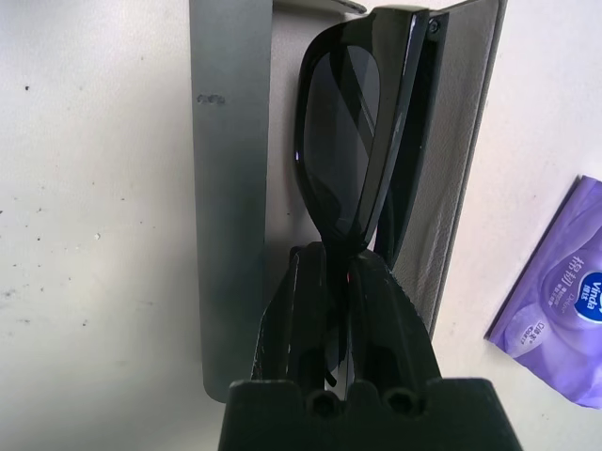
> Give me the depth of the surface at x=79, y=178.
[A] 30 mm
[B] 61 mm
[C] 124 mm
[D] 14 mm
[C] 124 mm
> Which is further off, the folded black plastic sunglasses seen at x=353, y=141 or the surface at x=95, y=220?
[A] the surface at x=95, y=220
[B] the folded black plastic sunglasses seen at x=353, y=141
[A] the surface at x=95, y=220
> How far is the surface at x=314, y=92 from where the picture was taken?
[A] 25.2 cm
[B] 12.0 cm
[B] 12.0 cm
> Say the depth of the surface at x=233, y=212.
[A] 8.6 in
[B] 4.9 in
[B] 4.9 in
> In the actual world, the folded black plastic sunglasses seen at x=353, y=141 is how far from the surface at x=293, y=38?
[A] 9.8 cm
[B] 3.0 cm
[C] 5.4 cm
[C] 5.4 cm
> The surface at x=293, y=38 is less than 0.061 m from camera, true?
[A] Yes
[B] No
[B] No
